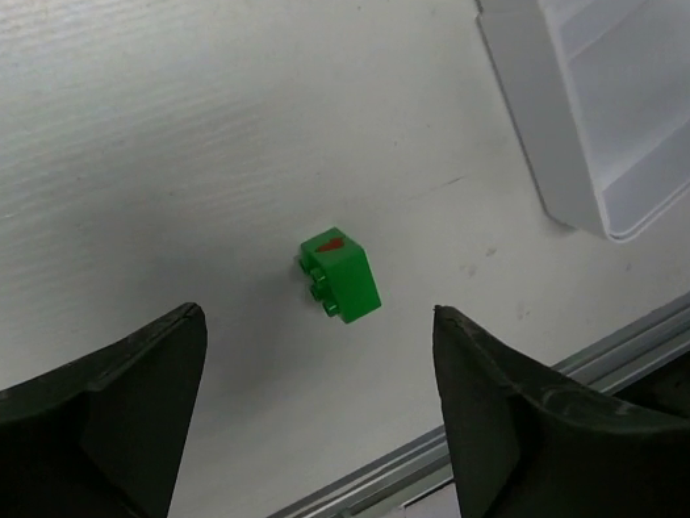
Given the point at 120,218 and the point at 573,72, the farther one from the lens is the point at 573,72.
The distance separating the point at 483,483 and the point at 506,442 is roughly 0.7 inches.
In this image, the depth of the point at 242,513 is roughly 11.3 inches.
The point at 580,239 sits 12.6 inches from the camera.
The point at 483,483 lies at roughly 3.9 inches from the camera.
